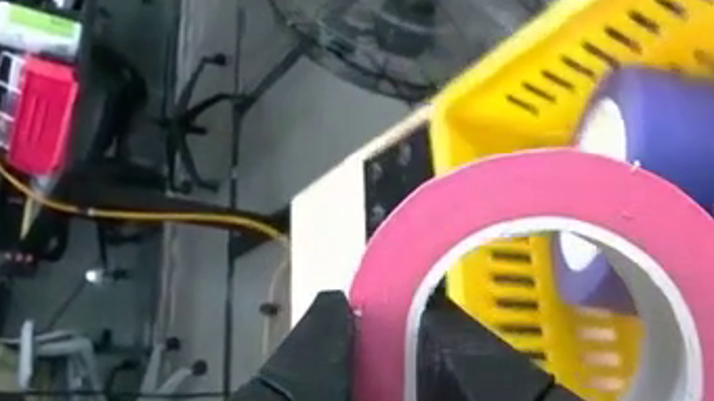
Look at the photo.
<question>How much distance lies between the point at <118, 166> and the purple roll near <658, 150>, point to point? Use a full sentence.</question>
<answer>In the real scene, the point at <118, 166> and the purple roll near <658, 150> are separated by 3.31m, point to point.</answer>
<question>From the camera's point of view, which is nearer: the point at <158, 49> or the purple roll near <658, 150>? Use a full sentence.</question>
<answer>The nearer to the camera, of the point at <158, 49> and the purple roll near <658, 150>, is the purple roll near <658, 150>.</answer>
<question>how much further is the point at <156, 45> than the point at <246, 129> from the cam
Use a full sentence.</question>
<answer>Compared with the point at <246, 129>, the point at <156, 45> is farther from the lens by 0.85m.</answer>
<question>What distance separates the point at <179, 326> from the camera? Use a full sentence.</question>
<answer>The distance from the camera to the point at <179, 326> comes out to 3.15m.</answer>
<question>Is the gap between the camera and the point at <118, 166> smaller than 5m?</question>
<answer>yes</answer>
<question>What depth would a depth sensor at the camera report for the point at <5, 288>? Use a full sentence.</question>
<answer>From the lens, the point at <5, 288> is about 3.23m away.</answer>
